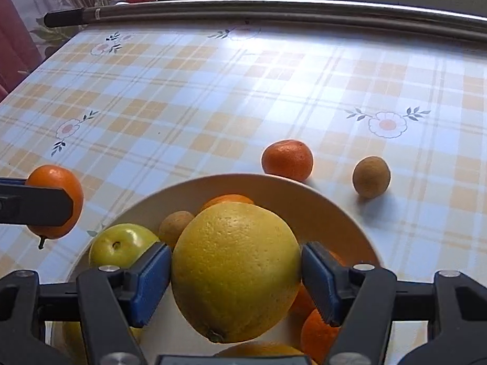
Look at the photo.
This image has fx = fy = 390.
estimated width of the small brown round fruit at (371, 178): 0.026 metres
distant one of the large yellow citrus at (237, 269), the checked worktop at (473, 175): the checked worktop
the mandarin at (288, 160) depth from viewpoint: 0.257 metres
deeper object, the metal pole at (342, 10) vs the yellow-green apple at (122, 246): the metal pole
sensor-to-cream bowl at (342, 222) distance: 0.214 metres
